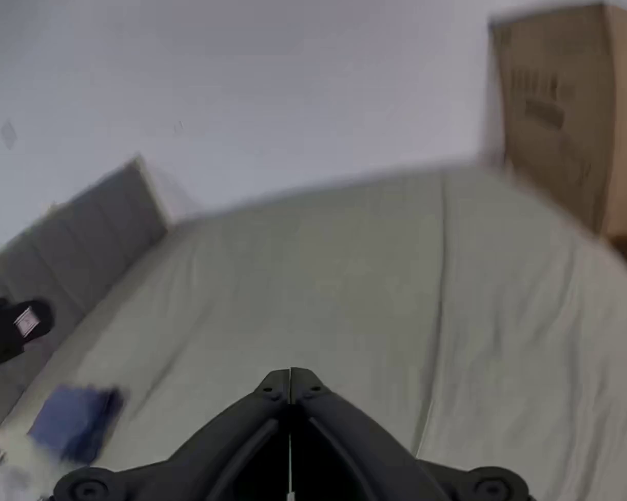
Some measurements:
closer one (the spot at [493, 38], the spot at [365, 278]) - The spot at [365, 278].
closer one (the spot at [479, 191], the spot at [356, 141]) - The spot at [479, 191].
the spot at [425, 13] distance from lens - 72.4 cm.
the spot at [275, 3] depth - 77.0 cm.
the spot at [306, 77] camera distance - 91.7 cm.
real distance the spot at [306, 77] to the spot at [479, 191] - 69.6 cm.
true distance the spot at [365, 278] to the spot at [425, 13] - 90.4 cm.
